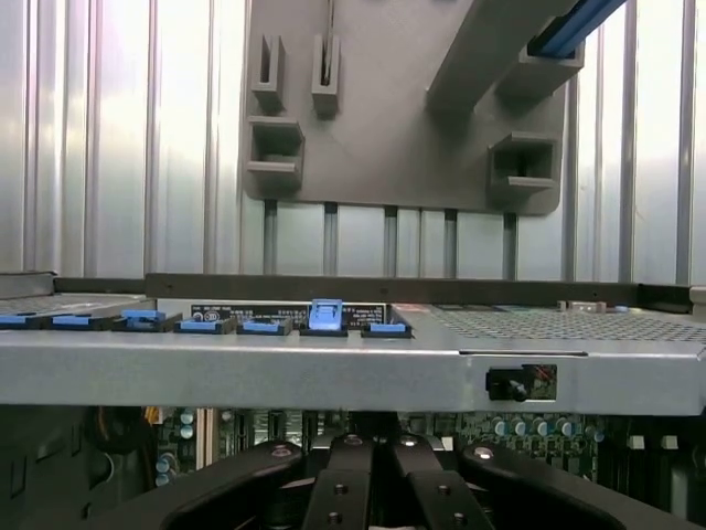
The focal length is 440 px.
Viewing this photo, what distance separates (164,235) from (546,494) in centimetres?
26.2

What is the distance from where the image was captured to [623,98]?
291mm

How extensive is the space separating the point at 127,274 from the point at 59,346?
6.98 inches

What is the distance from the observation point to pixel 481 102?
11.19 inches

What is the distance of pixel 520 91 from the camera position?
0.277 meters

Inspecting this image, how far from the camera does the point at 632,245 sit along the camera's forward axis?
0.289 m

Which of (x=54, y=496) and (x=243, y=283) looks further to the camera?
(x=243, y=283)

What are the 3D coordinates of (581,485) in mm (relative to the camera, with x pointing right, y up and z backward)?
(46, -43, -87)

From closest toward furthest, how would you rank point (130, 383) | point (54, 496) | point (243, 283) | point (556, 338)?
1. point (130, 383)
2. point (556, 338)
3. point (54, 496)
4. point (243, 283)

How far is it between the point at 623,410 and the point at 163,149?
0.282 meters

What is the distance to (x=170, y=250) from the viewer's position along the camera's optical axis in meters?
0.281

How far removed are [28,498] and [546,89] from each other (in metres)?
0.340

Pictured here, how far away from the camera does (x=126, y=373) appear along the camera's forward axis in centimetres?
11.7

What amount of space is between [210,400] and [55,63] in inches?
11.06

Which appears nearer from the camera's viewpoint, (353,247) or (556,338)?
(556,338)

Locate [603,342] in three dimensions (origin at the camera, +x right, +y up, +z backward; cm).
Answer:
(8.1, -2.3, -13.9)

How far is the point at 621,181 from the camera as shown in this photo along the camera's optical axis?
0.290 m

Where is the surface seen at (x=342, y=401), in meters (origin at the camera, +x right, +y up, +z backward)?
(-0.003, -0.036, -0.118)

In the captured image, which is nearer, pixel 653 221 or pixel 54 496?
pixel 54 496

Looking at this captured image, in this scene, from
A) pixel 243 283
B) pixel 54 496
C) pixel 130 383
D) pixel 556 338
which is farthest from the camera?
pixel 243 283

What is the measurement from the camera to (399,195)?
0.932 ft

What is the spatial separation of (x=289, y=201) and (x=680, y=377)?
0.736ft

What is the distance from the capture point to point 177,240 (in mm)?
282
